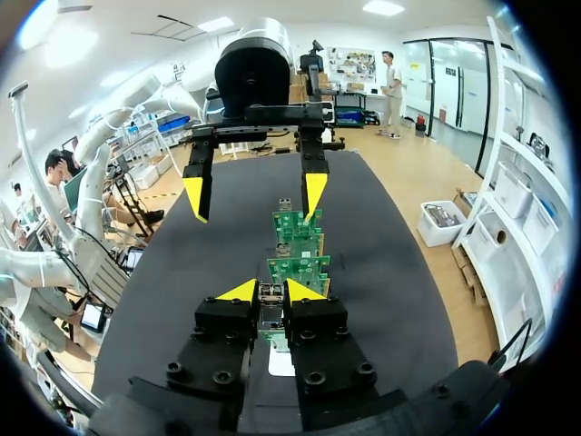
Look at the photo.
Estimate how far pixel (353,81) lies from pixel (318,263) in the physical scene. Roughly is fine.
15 feet
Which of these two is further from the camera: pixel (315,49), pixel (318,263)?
pixel (315,49)
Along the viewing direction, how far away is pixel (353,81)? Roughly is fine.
11 feet
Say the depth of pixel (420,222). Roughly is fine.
4 feet
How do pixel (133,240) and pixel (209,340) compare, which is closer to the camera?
pixel (209,340)
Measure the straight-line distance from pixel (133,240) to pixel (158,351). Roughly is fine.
7 feet
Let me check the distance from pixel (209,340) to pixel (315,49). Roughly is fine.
9 feet
